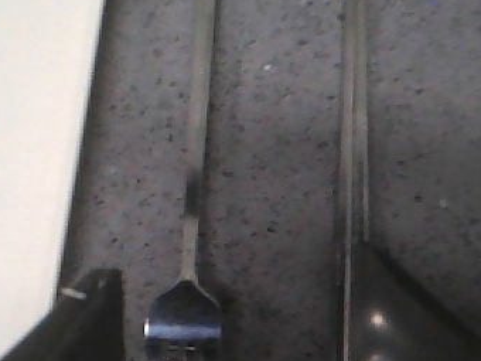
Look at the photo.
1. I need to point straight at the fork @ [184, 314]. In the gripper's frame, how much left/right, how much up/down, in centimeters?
Move 1.8 cm to the left and 6.7 cm down.
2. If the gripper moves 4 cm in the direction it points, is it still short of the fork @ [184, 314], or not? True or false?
true
